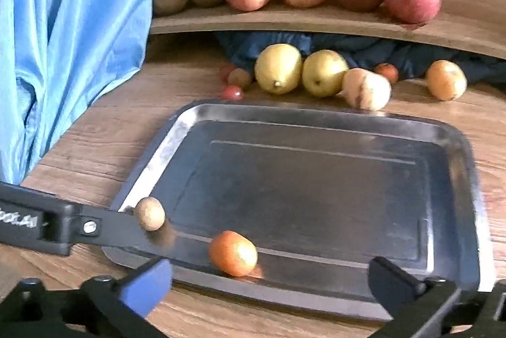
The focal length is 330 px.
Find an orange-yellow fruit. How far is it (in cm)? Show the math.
Position in the image: (232, 252)
Edges: (211, 243), (255, 265)
Size in the image = √((255 - 211)² + (265 - 243)²) = 49 px
True size ≈ 3.4 cm
Distance from the camera = focal length × true size / size in the image = 330 × 3.4 / 49 = 22.9 cm
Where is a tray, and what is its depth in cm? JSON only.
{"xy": [328, 190], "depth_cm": 27.6}
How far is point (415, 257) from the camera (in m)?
0.22
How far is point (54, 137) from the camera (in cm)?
36.9
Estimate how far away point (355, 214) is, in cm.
25.7
